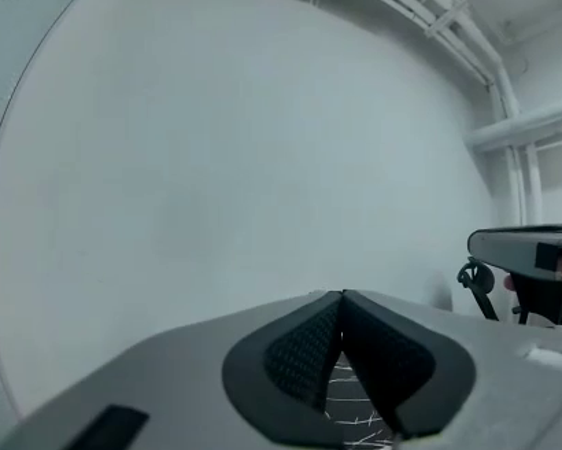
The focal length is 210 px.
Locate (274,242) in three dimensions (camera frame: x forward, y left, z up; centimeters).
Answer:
(91.4, 2.7, -7.3)

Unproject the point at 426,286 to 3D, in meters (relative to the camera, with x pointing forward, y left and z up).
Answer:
(1.138, -0.922, -0.447)

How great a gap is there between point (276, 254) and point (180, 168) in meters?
0.53

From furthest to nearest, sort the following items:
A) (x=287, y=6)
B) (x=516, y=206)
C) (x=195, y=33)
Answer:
(x=516, y=206), (x=287, y=6), (x=195, y=33)

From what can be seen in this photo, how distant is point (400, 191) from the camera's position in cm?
108.4

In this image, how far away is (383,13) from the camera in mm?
1066

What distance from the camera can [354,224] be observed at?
101.2 centimetres

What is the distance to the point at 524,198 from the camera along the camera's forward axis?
0.95 m

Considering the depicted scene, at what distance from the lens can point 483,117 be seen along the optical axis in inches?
48.87

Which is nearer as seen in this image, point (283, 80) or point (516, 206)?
point (283, 80)

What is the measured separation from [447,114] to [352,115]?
3.510ft

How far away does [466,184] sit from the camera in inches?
49.14

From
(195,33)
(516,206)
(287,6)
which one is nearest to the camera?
(195,33)

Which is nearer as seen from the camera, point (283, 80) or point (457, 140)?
point (283, 80)

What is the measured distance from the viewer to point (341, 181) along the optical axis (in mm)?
990

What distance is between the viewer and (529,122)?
26.50 inches

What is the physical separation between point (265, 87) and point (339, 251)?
89.0 centimetres

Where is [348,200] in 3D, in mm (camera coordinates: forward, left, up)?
(1001, -338, 117)

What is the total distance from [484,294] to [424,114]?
1292 mm

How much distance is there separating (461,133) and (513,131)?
471 mm

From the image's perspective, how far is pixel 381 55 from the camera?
3.457 feet

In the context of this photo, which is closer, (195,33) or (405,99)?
(195,33)

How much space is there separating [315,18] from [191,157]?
1.19 metres
